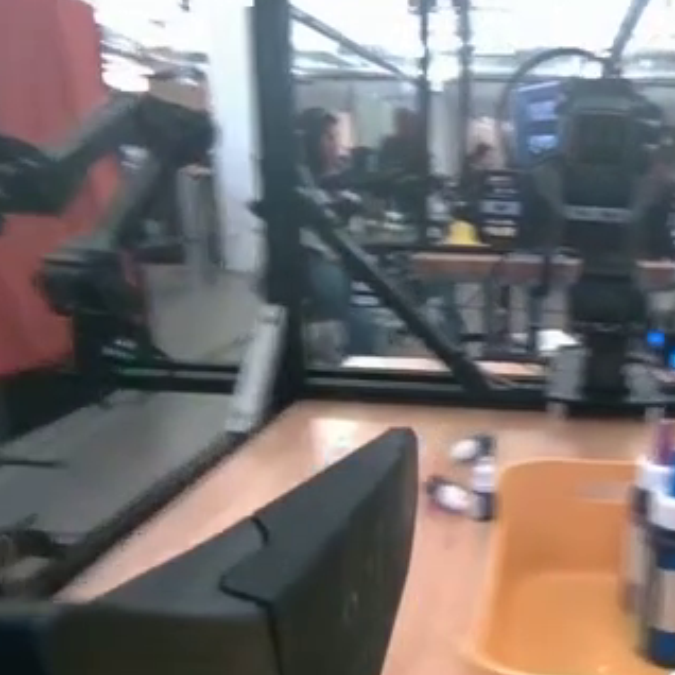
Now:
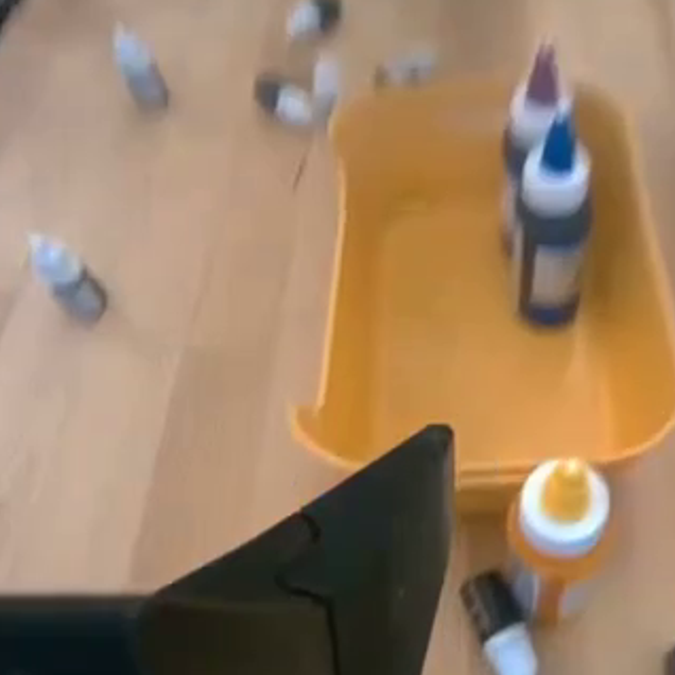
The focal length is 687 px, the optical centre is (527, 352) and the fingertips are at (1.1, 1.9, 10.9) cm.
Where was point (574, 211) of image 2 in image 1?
out of view
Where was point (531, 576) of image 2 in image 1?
out of view
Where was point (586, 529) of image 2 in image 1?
out of view
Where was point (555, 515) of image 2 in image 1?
out of view
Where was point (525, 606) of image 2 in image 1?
out of view
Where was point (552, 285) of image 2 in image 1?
out of view
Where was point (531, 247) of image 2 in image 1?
[656, 570]
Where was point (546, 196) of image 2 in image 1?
[673, 514]
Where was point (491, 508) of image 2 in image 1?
out of view
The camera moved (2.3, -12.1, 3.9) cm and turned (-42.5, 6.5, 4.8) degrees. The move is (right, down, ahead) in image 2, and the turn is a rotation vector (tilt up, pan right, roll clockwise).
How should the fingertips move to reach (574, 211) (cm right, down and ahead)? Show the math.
Same point in image 1: out of view, so can't triangulate
Depth by eye ≈ 29.1 cm
Right of the camera = (x - centre x) × depth / focal length = (574 - 527) × 29.1 / 687 = 2.0 cm
Down from the camera = (y - centre y) × depth / focal length = (211 - 352) × 29.1 / 687 = -6.0 cm
Offset = (right, down, depth) - fingertips = (2.0, -6.0, 29.1) - (1.1, 1.9, 10.9) = (0.9, -7.9, 18.2) cm
If I closed now, would that point be between the fingertips? no
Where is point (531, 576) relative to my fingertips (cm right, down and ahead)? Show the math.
Same point in image 1: out of view, so can't triangulate
Depth by eye ≈ 22.9 cm
Right of the camera = (x - centre x) × depth / focal length = (531 - 527) × 22.9 / 687 = 0.1 cm
Down from the camera = (y - centre y) × depth / focal length = (576 - 352) × 22.9 / 687 = 7.5 cm
Offset = (right, down, depth) - fingertips = (0.1, 7.5, 22.9) - (1.1, 1.9, 10.9) = (-1.0, 5.6, 12.0) cm
If I closed now, would that point be between the fingertips? no
